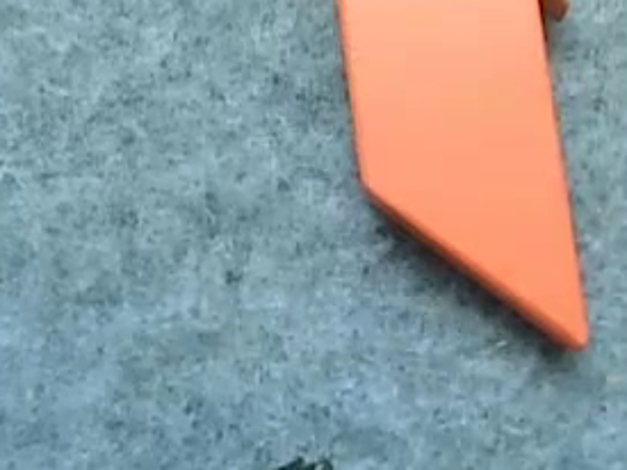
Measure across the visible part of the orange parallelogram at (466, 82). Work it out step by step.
Real size ≈ 2.5 cm
Endpoints: (351, 100), (548, 70)
Size in the image = √((548 − 351)² + (100 − 70)²) = 199 px
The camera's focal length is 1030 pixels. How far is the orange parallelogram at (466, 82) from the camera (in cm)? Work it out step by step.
Distance = focal length × real size ÷ size in the image = 1030 × 2.5 ÷ 199 = 12.9 cm
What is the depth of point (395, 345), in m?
0.14
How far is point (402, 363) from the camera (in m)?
0.14
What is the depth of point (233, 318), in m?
0.14
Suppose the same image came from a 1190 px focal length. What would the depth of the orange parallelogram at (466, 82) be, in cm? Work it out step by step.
Distance = focal length × real size ÷ size in the image = 1190 × 2.5 ÷ 199 = 14.9 cm
